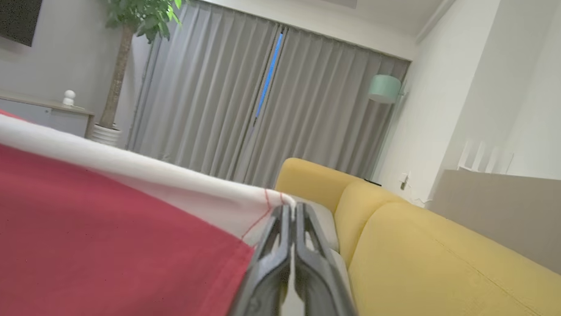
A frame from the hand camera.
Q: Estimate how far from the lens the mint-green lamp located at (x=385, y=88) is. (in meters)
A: 2.834 meters
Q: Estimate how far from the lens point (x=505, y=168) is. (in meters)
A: 1.400 meters
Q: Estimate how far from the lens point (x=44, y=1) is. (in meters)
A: 2.384 meters
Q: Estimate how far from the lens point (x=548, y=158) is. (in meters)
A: 1.167 meters
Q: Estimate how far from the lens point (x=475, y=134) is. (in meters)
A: 1.496 meters
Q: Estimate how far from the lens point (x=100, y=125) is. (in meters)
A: 3.000 meters
